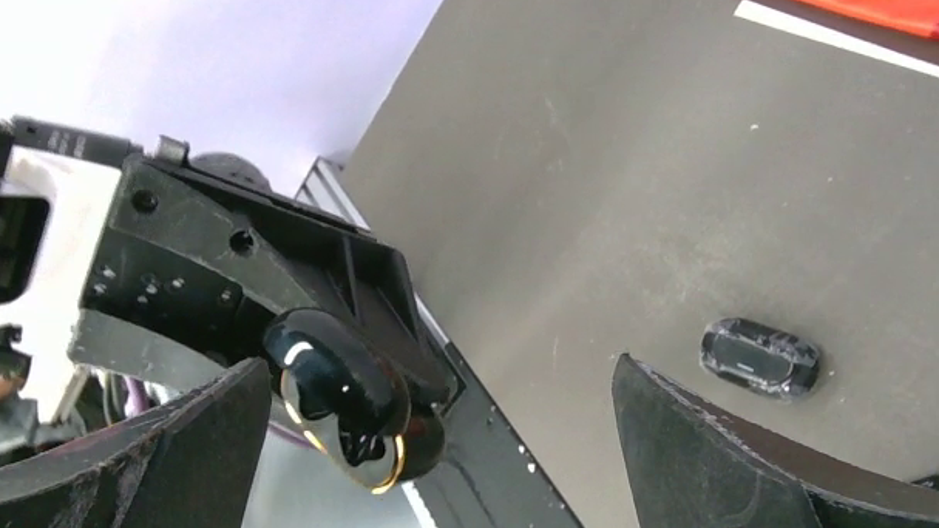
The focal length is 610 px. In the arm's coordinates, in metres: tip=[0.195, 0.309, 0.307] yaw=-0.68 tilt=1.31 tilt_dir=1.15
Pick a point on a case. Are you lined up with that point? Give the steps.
Case: at (349, 397)
Where the gripper would land if it went straight down: (781, 449)
Error right in the image ~ -0.021 m
Error up in the image ~ -0.004 m
Image right, in the arm's axes = (cos(yaw), sin(yaw)) = (cos(-0.68), sin(-0.68)) = (0.778, -0.629)
Image up, in the arm's axes = (-sin(yaw), cos(yaw)) = (0.629, 0.778)
Move = error right * image right + error up * image up = -0.021 * (0.778, -0.629) + (-0.004) * (0.629, 0.778) = (-0.019, 0.010) m
Target = tip + move = (0.195, 0.309) + (-0.019, 0.010) = (0.176, 0.319) m
Length of the move = sqrt((-0.019)**2 + 0.010**2) = 0.021 m
Lined up (within 0.02 m)? 0.021 >= 0.02, so no
